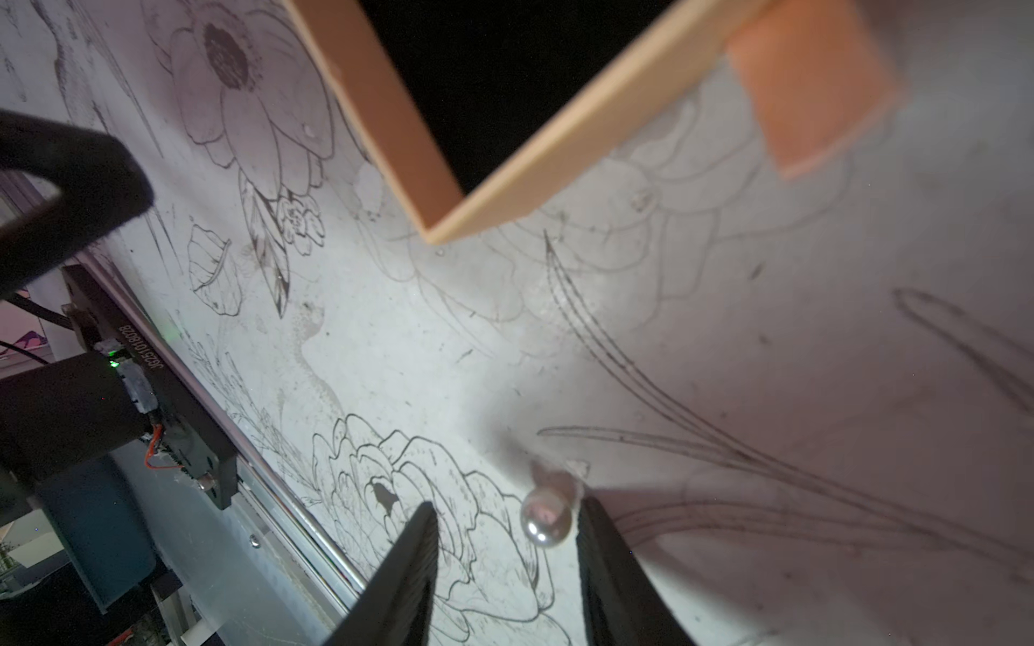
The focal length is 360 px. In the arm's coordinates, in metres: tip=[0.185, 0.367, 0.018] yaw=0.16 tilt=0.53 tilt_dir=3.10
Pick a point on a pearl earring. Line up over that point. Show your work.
Pearl earring: pixel (547, 518)
Where the gripper would land: (523, 502)
Error right in the picture ≈ 0.008 m
Error up in the picture ≈ 0.000 m
Picture right, in the arm's axes = (cos(yaw), sin(yaw)) = (cos(0.16), sin(0.16)) = (0.987, 0.159)
Picture up, in the arm's axes = (-sin(yaw), cos(yaw)) = (-0.159, 0.987)
Move = error right × picture right + error up × picture up = 0.008 × (0.987, 0.159) + 0.000 × (-0.159, 0.987) = (0.008, 0.001) m
Target = tip + move = (0.185, 0.367) + (0.008, 0.001) = (0.193, 0.368) m
Distance to move = √(0.008² + 0.001²) = 0.008 m
Already lined up (within 0.02 m)? 0.008 < 0.02, so yes
